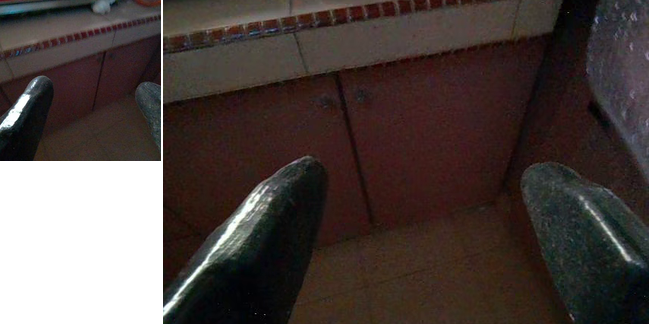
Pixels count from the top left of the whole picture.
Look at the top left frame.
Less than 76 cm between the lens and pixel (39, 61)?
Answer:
yes
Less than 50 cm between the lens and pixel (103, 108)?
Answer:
no
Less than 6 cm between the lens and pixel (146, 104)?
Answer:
no
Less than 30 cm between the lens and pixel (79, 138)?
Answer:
no
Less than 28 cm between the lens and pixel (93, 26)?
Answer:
no
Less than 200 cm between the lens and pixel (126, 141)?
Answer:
yes
